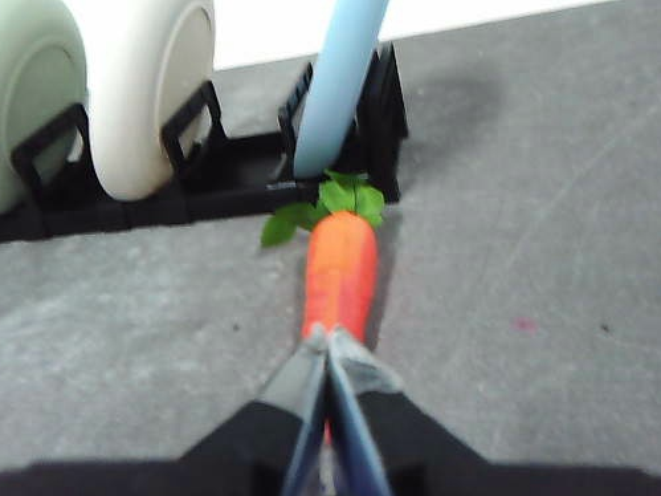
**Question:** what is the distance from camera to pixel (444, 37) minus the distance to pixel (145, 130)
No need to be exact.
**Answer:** Roughly 29 centimeters farther from the camera.

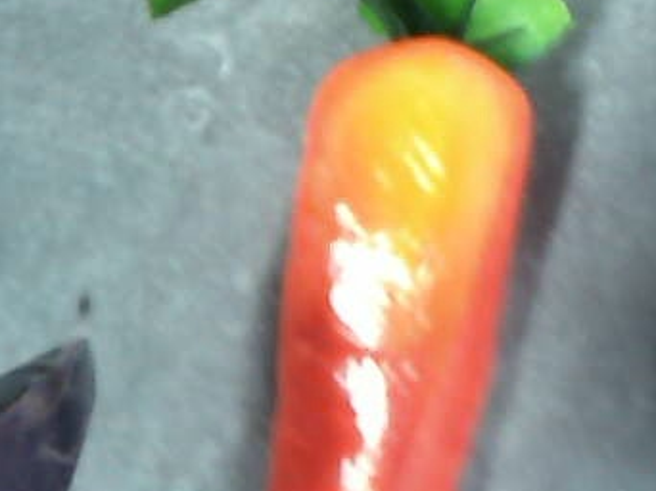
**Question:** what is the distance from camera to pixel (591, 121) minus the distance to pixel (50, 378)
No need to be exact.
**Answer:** Roughly 5 centimeters farther from the camera.

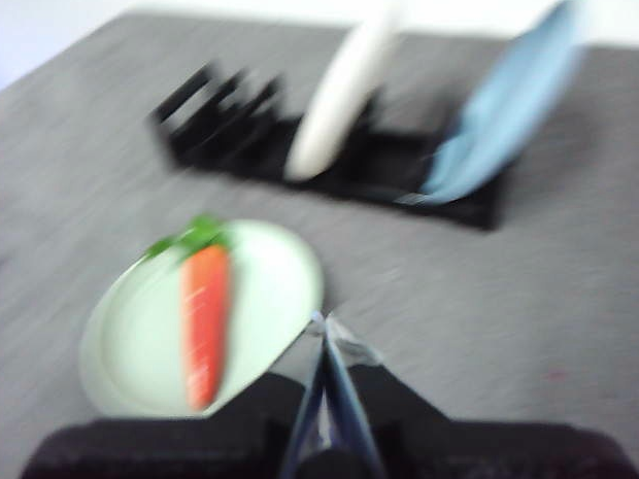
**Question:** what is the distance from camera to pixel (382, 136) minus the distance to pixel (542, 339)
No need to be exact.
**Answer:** Roughly 17 centimeters farther from the camera.

